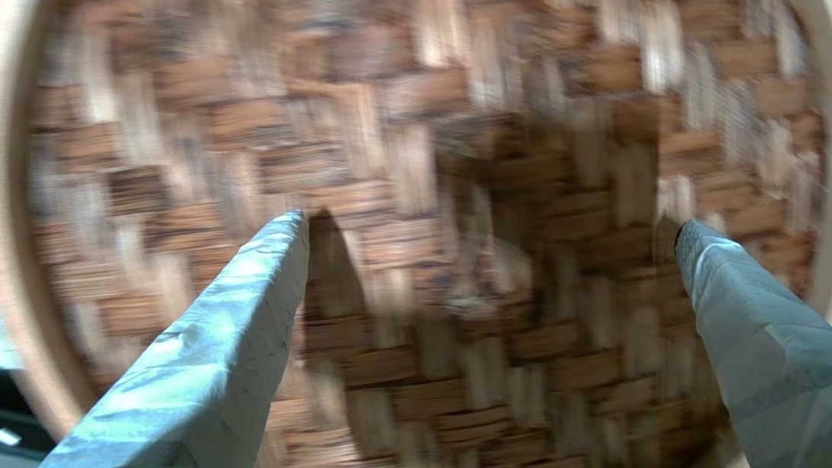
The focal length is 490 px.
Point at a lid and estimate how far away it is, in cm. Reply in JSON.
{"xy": [434, 109], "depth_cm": 13.7}
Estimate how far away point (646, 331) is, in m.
0.154
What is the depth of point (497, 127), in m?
0.138
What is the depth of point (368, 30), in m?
0.133
